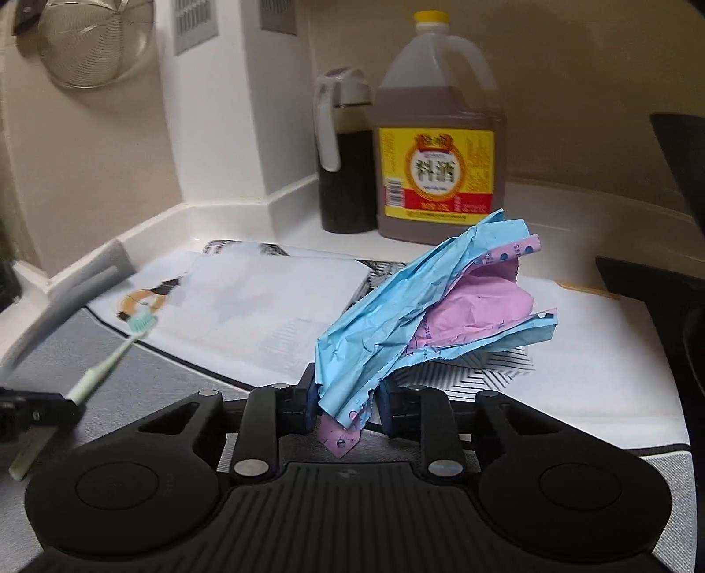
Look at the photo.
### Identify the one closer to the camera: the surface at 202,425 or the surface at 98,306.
surface at 202,425

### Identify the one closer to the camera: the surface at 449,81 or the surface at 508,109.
surface at 449,81

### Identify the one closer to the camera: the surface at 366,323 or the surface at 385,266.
surface at 366,323

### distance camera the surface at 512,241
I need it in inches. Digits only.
4.8

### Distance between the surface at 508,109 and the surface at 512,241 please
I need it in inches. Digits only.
12.2

